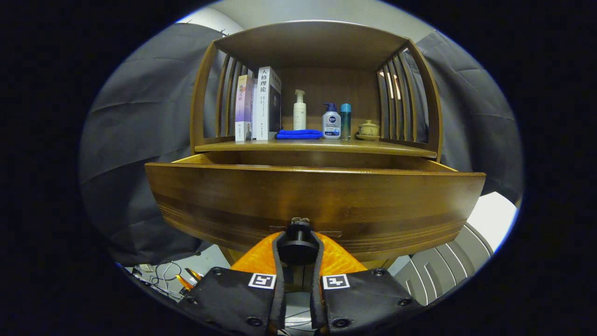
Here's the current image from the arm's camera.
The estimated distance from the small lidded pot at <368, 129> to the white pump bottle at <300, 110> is 0.237 meters.
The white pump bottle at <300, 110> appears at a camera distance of 0.462 meters.
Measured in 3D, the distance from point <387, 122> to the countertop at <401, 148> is 0.316 meters.
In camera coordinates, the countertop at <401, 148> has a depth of 0.246 meters.
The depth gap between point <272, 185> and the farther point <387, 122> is 0.341 meters.
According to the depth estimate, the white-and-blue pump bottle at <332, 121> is 0.457 meters from the camera.
